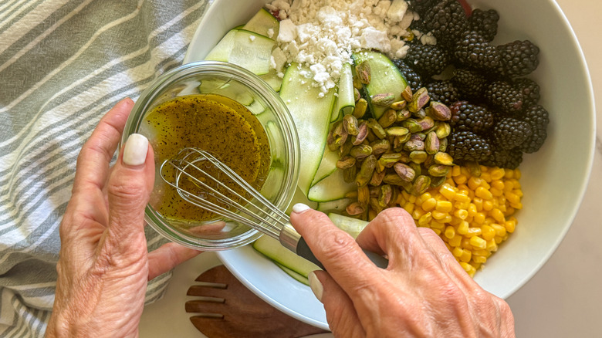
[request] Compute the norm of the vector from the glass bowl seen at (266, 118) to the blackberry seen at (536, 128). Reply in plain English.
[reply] 6.4 inches or so.
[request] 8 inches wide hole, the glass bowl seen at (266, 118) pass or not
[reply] yes
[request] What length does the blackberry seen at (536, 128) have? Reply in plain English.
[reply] Around 1.1 inches long.
